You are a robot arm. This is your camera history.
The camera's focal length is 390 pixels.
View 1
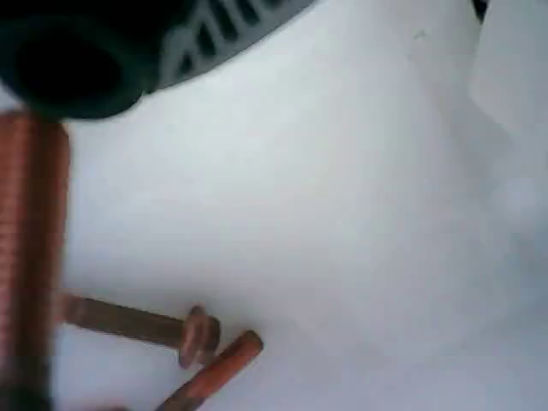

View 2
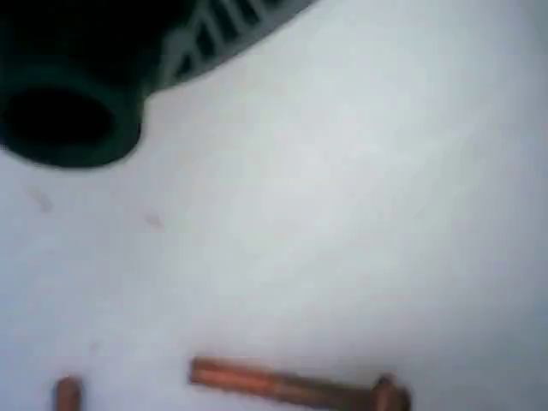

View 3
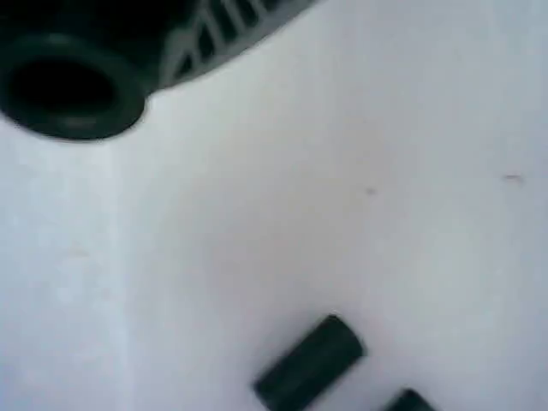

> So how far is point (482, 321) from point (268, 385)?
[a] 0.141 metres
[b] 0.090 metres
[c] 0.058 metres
a
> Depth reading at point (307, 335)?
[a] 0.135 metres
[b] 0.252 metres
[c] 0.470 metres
b
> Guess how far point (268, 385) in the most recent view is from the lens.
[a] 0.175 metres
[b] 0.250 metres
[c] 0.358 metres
b
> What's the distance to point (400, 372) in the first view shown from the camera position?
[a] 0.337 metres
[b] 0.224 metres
b
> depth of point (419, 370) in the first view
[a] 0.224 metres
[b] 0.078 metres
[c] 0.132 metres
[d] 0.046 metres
a
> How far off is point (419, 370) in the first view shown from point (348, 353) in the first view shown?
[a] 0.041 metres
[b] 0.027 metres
a
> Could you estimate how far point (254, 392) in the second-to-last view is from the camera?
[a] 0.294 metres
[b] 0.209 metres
b
